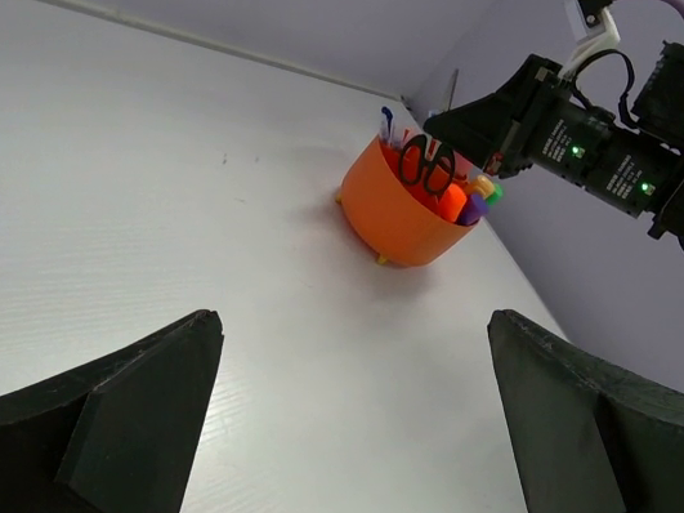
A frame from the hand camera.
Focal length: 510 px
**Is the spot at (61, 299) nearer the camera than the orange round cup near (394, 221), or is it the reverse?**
the spot at (61, 299)

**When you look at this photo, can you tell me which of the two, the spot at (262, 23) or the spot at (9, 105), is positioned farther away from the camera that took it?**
the spot at (262, 23)

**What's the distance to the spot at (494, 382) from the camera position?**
about 55.2 cm

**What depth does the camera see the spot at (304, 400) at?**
about 39.0 cm

